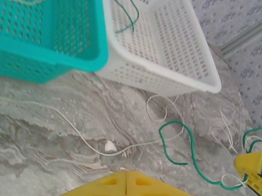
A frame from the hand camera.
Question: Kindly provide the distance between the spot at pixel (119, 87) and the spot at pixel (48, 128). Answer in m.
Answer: Straight line: 0.162 m.

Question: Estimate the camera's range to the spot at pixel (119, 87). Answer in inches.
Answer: I'd say 15.8 in.

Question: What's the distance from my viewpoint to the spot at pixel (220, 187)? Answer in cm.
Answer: Approximately 45.6 cm.

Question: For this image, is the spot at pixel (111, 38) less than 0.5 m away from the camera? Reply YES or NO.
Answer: YES

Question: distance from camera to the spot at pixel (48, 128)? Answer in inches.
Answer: 11.0 in or so.

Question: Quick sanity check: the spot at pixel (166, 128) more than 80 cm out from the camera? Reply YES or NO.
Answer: NO

